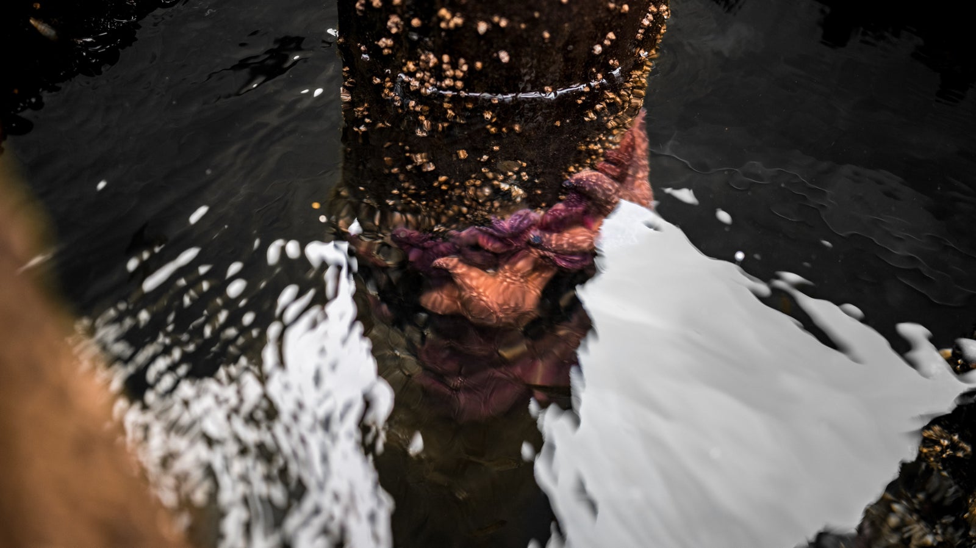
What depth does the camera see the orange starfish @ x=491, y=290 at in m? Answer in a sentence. The depth is 0.888 meters.
